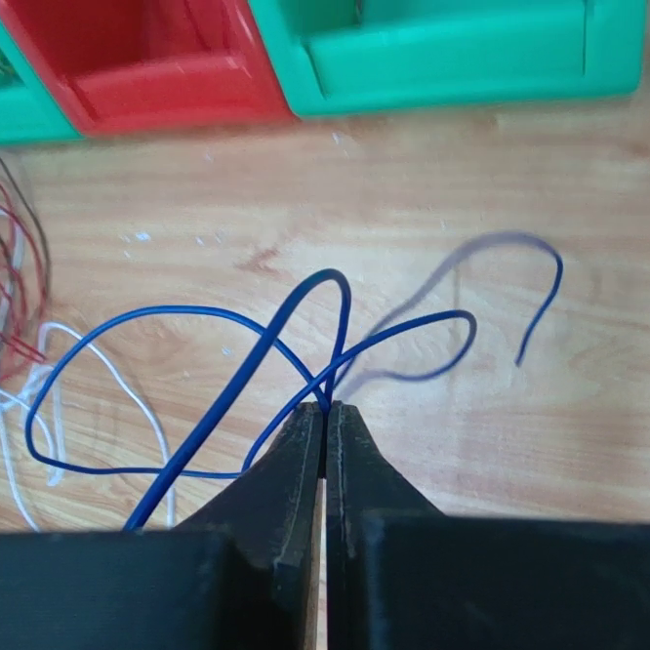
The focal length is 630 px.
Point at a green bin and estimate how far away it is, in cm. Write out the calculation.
Pixel: (367, 55)
Opposite edges: (271, 58), (641, 58)
Size in the image = 641 − 271 = 370 px
Physical size ≈ 11.9 cm
Depth = focal length × physical size ÷ size in the image = 630 × 11.9 ÷ 370 = 20.3 cm
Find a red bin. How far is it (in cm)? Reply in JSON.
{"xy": [189, 64], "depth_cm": 24.8}
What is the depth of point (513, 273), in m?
0.23
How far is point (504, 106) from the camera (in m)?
0.23
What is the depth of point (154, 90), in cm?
26.3
